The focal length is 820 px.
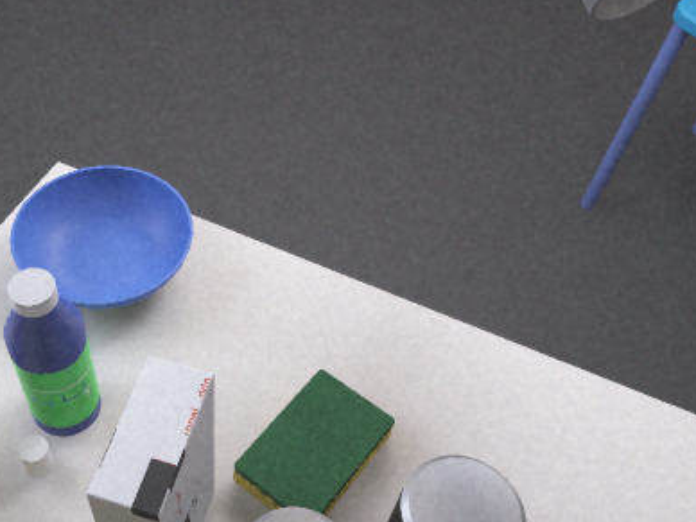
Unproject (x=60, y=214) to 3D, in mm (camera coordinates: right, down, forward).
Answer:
(-260, -43, 713)

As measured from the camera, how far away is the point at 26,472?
577 millimetres

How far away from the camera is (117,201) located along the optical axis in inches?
28.86

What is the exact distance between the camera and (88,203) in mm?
727

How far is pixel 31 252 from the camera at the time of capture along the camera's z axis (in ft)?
2.225

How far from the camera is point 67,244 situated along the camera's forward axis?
70.8cm

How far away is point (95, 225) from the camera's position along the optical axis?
727 millimetres

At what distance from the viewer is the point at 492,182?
1776mm

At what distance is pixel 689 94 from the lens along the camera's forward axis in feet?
6.675

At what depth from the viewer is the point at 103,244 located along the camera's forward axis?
0.714 m

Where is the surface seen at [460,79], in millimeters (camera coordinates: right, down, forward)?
(251, -421, 1977)
